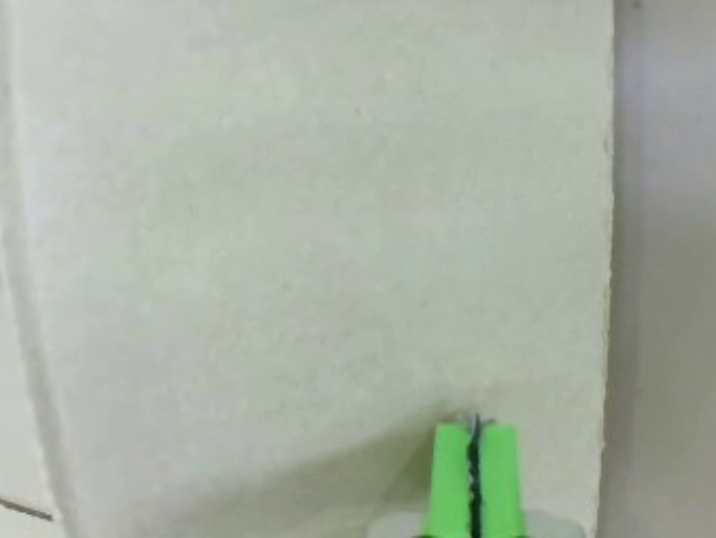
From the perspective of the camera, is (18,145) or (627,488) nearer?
(18,145)

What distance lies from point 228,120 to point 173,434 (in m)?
0.05

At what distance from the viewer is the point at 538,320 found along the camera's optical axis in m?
0.16

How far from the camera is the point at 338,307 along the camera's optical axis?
0.437 ft

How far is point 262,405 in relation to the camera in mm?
129

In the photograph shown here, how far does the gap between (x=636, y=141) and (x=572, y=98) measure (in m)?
0.03

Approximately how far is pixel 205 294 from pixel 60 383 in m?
0.03

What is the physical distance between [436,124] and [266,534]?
0.08 metres

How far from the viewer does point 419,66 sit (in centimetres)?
13.2

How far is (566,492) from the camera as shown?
17.4cm

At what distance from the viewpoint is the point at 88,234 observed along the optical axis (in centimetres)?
11.3

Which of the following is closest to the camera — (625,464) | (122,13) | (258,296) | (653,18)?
(122,13)

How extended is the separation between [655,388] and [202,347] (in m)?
0.12

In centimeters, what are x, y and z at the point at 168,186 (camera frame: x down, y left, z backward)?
(-1.3, 2.9, -11.3)

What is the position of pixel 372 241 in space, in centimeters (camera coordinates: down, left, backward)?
(-0.5, -0.3, -13.4)

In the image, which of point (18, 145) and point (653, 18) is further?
point (653, 18)

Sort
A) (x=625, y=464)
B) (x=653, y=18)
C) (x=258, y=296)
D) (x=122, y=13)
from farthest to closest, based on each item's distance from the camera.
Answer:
(x=625, y=464) > (x=653, y=18) > (x=258, y=296) > (x=122, y=13)

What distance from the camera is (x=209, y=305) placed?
0.395 feet

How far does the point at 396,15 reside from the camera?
12.8 cm

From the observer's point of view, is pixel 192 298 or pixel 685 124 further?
pixel 685 124

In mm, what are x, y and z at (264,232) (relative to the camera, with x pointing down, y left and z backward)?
(-6, 15, -123)

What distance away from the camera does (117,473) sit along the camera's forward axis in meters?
0.12

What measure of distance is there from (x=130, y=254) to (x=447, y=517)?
0.06 m
